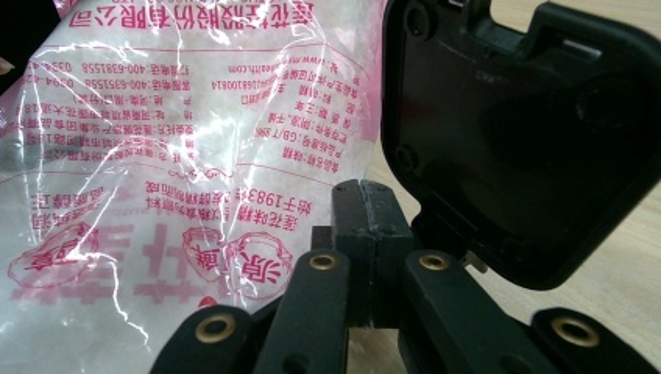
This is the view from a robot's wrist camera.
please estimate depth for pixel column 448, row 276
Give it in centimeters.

~6.8cm

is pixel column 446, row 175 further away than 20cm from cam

no

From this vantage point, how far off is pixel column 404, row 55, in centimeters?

~10.3cm

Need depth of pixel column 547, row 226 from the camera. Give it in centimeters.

~8.4cm

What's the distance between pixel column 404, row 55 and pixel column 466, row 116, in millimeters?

~28mm

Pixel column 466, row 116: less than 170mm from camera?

yes

